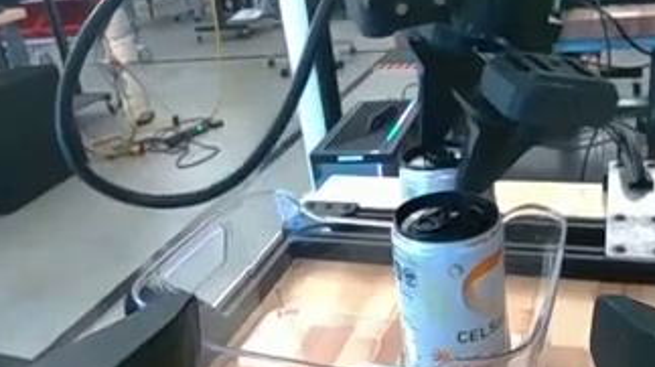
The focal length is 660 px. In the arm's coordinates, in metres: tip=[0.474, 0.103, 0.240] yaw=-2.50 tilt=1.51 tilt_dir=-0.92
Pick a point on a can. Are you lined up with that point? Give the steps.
Can: pixel (447, 238)
Spot straight below the gripper: below the picture
Error right in the picture ~ 0.028 m
Error up in the picture ~ 0.199 m
Picture right, in the arm's axes = (cos(yaw), sin(yaw)) = (cos(-2.50), sin(-2.50)) = (-0.801, -0.598)
Picture up, in the arm's axes = (-sin(yaw), cos(yaw)) = (0.598, -0.801)
Move = error right * picture right + error up * picture up = 0.028 * (-0.801, -0.598) + 0.199 * (0.598, -0.801) = (0.097, -0.176) m
New position = tip + move = (0.474, 0.103) + (0.097, -0.176) = (0.571, -0.073) m
Length of the move = sqrt(0.097**2 + (-0.176)**2) = 0.201 m
Lined up (within 0.02 m)? 0.201 >= 0.02, so no
